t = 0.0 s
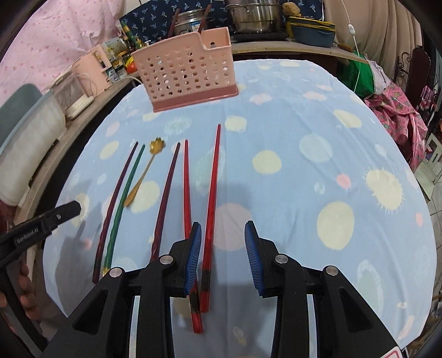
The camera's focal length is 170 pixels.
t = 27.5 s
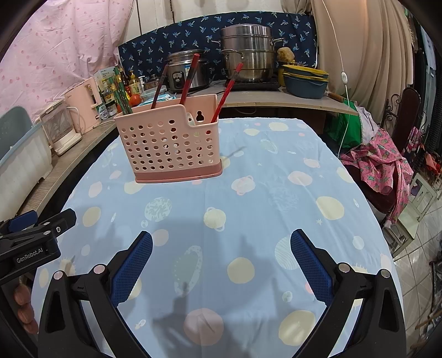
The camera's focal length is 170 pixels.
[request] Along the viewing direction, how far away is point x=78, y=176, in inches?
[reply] 16 inches
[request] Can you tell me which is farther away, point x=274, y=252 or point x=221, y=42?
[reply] point x=221, y=42
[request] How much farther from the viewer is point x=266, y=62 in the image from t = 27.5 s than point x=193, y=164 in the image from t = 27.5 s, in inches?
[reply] 14 inches
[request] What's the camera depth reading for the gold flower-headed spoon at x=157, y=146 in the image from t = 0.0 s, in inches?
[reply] 10 inches
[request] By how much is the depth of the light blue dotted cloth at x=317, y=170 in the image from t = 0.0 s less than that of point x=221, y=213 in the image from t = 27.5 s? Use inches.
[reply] 3 inches
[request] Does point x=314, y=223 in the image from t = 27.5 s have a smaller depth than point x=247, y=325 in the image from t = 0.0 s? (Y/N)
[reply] N
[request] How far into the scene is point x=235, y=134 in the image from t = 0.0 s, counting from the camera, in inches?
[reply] 9 inches
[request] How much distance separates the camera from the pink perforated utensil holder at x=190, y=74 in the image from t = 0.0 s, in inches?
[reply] 10 inches
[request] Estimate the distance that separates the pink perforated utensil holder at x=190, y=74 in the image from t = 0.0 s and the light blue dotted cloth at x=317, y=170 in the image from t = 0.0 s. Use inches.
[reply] 11 inches
